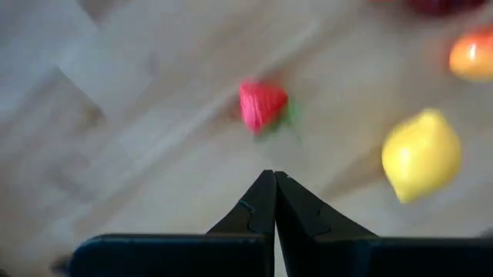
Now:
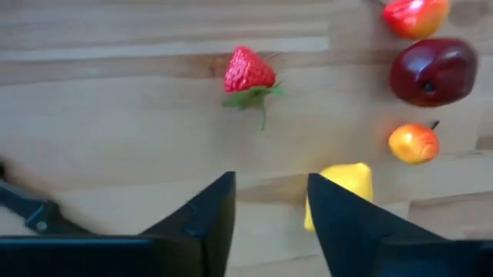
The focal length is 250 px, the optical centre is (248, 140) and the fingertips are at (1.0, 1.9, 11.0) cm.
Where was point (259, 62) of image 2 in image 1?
[264, 89]
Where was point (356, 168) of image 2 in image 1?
[419, 126]
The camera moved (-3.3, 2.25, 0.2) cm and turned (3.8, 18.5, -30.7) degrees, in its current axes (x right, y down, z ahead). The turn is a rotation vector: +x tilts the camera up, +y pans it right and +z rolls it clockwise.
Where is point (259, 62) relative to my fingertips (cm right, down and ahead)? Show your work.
Match in image 1: (264, 89)
Lens distortion: small
Without the rotation = (264, 89) rotated by (-3.8, -18.5, 30.7) degrees = (206, 99)
Disparity in x = 206 - 259 = -53 px
Pixels from centre = 206 - 248 = -42 px
Depth = (focal length × move right - pixels from centre × move ahead) / disparity = (250 × (-3.3) - (-42) × 0.2) / (-53) = (-825 - (-8.4)) / (-53) = -816.6 / (-53) = 15.4 cm
Right of the camera = (x - centre x) × depth / focal length = (259 - 248) × 15.4 / 250 = 0.7 cm
Down from the camera = (y - centre y) × depth / focal length = (62 - 140) × 15.4 / 250 = -4.8 cm
Offset = (right, down, depth) - fingertips = (0.7, -4.8, 15.4) - (1.0, 1.9, 11.0) = (-0.3, -6.7, 4.4) cm
Between the fingers? no
